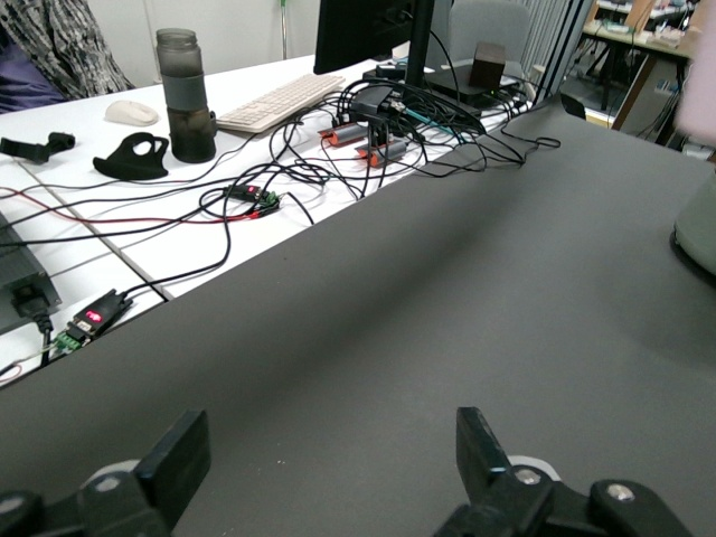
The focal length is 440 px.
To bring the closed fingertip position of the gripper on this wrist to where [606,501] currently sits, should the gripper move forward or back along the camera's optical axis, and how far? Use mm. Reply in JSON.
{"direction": "back", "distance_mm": 70}

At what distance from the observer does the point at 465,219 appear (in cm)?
73.9

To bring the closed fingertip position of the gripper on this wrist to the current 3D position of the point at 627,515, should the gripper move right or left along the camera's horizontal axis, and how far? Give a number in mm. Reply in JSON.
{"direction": "right", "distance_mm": 66}

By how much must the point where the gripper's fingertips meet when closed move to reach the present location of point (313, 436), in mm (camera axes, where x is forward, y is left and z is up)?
(254, 36, -96)

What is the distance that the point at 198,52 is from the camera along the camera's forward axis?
2.352ft

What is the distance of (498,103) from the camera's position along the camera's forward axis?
3.806 feet

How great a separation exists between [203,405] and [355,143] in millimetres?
653

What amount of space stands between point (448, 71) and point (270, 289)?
3.046ft

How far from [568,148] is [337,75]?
2.191 feet

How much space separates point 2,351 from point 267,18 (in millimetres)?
2429

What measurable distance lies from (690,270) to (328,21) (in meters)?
0.733

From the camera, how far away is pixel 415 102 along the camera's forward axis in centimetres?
98.2

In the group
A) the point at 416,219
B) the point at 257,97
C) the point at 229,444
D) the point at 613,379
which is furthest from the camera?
the point at 257,97

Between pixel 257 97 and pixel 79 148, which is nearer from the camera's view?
pixel 79 148

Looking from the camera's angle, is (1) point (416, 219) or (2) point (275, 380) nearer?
(2) point (275, 380)

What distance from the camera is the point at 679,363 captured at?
0.540 m

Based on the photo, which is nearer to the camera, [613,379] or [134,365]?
[134,365]

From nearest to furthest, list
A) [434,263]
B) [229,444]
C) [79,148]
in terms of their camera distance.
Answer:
[229,444] < [434,263] < [79,148]

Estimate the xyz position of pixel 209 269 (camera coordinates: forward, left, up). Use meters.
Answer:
(0.591, 0.207, 0.006)

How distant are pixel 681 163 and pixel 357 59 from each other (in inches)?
31.80

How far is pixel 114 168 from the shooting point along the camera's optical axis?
73.7 centimetres

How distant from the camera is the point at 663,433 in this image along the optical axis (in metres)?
0.461

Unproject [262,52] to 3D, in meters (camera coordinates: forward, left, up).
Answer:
(2.443, 0.563, 1.254)

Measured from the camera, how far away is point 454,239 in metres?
0.689

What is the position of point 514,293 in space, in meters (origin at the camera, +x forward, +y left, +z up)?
(0.607, -0.214, -0.029)

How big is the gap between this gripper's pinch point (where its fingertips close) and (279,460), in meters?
0.267

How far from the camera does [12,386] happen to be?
1.399 feet
